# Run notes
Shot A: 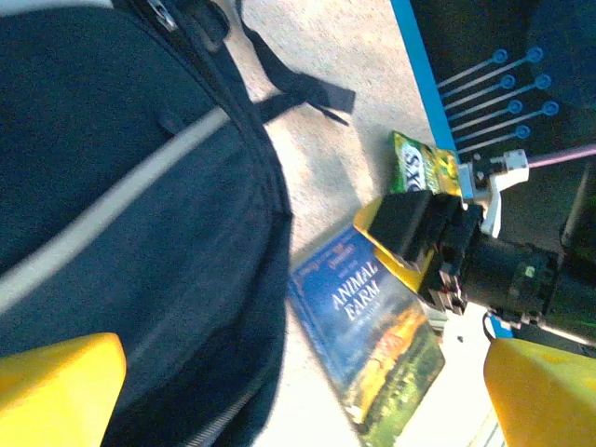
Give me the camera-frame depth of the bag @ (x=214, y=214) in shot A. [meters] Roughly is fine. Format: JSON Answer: {"value_m": 0.21}
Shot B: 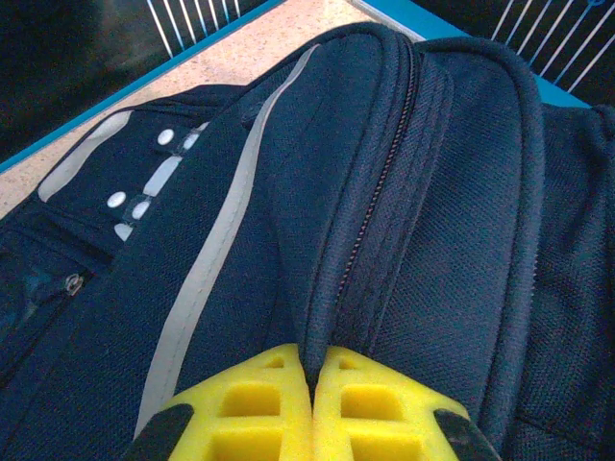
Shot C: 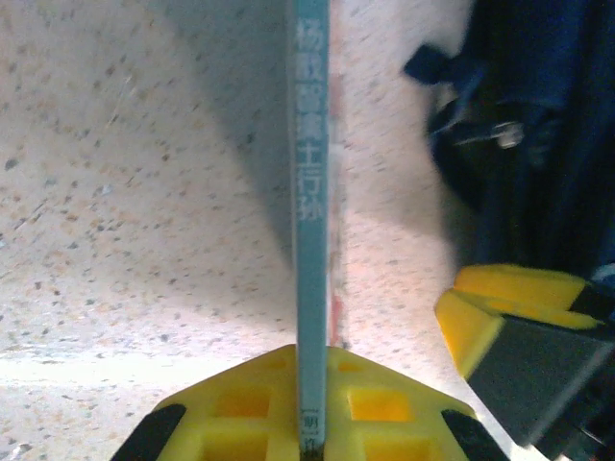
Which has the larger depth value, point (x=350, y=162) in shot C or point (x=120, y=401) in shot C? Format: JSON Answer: {"value": "point (x=350, y=162) in shot C"}
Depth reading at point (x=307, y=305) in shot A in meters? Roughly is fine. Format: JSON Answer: {"value_m": 0.32}
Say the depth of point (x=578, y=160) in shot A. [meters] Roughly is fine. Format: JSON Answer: {"value_m": 0.47}
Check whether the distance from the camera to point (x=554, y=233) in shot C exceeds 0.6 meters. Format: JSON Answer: {"value": false}
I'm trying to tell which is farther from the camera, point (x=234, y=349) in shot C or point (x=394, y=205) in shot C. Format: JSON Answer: {"value": "point (x=394, y=205) in shot C"}
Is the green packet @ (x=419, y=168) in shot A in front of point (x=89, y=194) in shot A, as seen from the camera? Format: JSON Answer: {"value": false}
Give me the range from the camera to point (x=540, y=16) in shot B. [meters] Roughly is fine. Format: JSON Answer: {"value_m": 0.41}
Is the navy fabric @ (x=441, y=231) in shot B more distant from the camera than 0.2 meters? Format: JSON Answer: {"value": false}
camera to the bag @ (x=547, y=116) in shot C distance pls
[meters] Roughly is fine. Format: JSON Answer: {"value_m": 0.22}
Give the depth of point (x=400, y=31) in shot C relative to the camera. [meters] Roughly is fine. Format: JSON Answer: {"value_m": 0.22}
